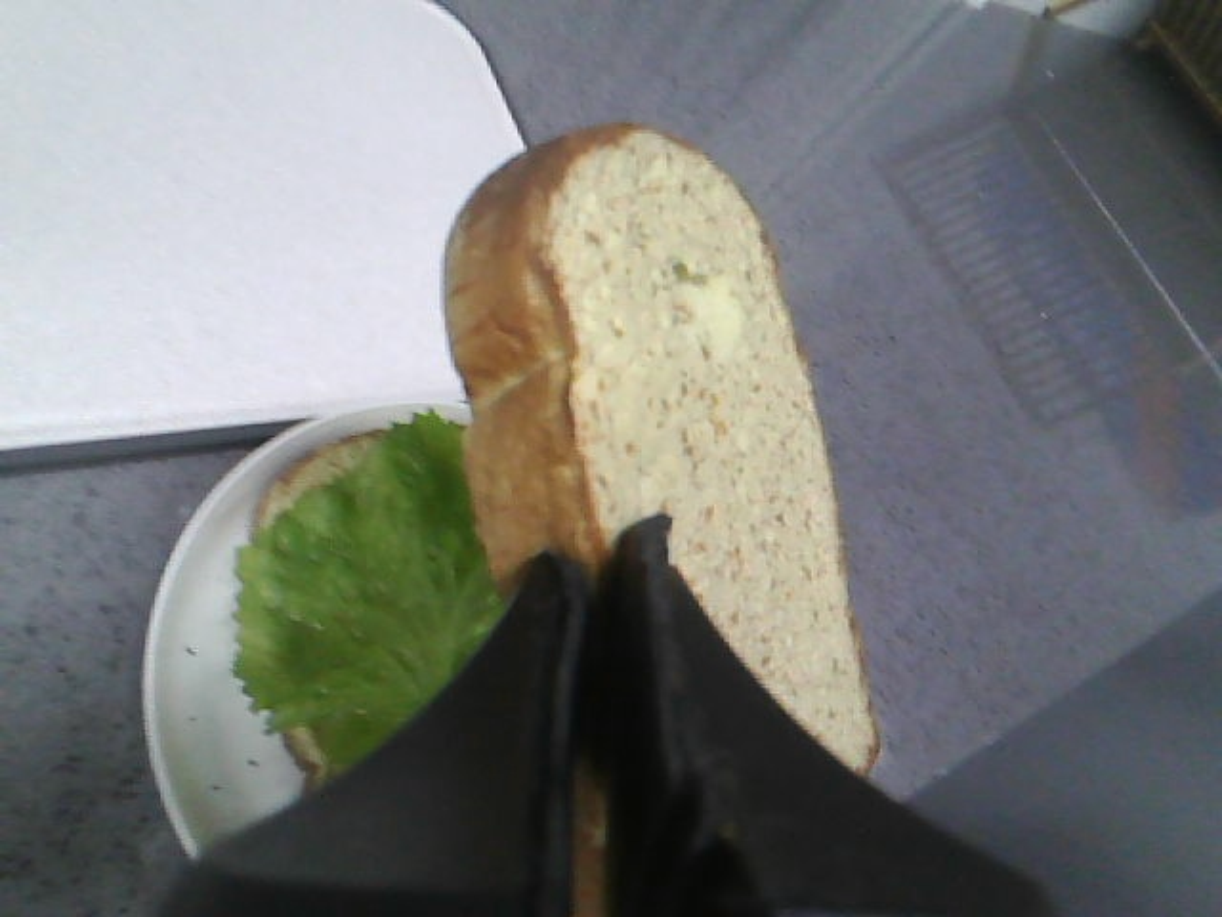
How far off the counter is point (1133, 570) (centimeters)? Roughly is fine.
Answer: about 0 cm
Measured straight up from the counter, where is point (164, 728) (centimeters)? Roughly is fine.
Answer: about 2 cm
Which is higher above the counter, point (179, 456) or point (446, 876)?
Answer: point (446, 876)
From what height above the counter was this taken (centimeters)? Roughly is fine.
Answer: about 28 cm
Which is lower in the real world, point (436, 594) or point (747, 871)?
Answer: point (436, 594)
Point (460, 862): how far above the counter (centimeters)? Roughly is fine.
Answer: about 23 cm
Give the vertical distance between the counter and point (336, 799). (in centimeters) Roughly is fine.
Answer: about 22 cm
